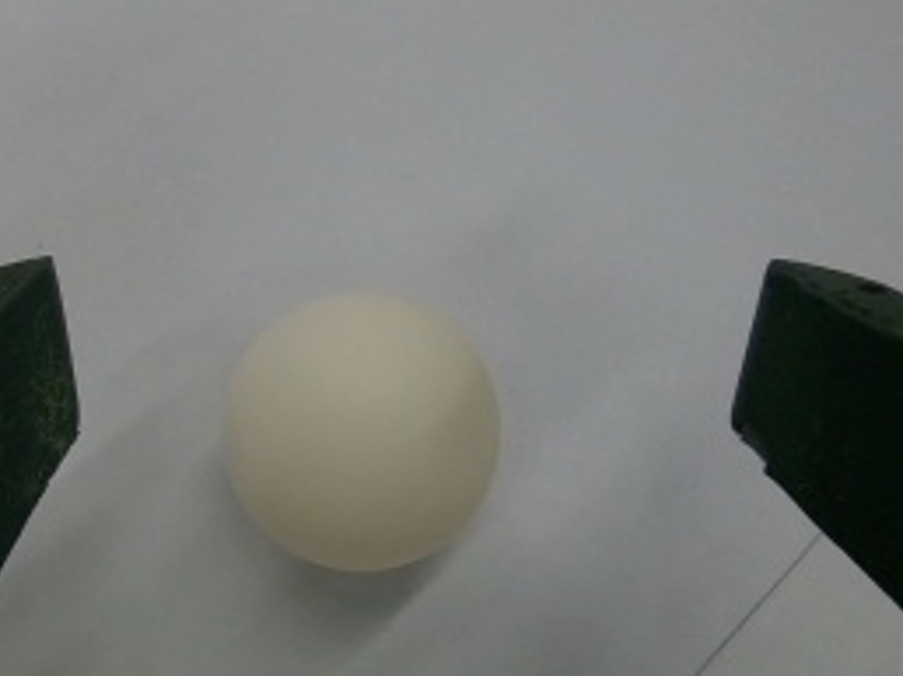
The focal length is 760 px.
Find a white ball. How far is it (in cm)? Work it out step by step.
Location: (365, 422)
Opposite edges: (362, 295), (362, 569)
Span in pixels = 569 - 295 = 274 px
Physical span ≈ 3.7 cm
Distance = focal length * physical span / span in pixels = 760 * 3.7 / 274 = 10.3 cm
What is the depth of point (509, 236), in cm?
14.7
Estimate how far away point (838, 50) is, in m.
0.177
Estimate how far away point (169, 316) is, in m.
0.131
